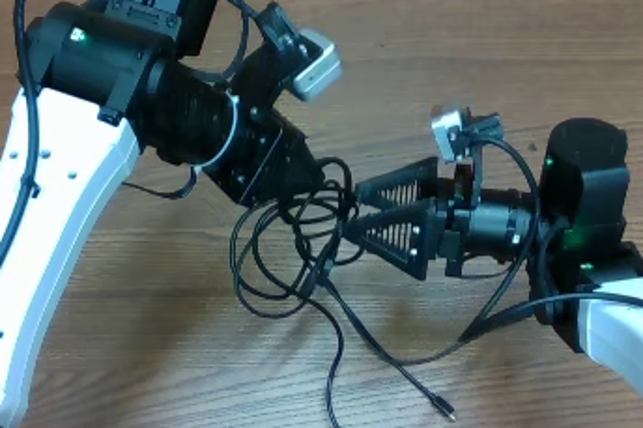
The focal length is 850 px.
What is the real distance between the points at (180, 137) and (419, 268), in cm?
24.3
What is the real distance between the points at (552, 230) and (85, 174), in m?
0.41
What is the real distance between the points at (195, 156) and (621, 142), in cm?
32.4
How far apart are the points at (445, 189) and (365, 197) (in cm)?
9.4
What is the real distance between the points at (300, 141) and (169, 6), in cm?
13.2
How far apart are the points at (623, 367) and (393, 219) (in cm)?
20.8
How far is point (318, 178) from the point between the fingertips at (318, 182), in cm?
0.8
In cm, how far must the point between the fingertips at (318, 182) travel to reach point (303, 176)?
1.5
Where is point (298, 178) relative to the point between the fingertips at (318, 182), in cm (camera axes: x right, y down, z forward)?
-1.7, -0.2, -1.0
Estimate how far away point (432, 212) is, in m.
0.68
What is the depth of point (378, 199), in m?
0.79
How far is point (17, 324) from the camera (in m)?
0.43
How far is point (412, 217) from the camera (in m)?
0.69
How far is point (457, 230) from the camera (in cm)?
68.8
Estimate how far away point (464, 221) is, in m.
0.68
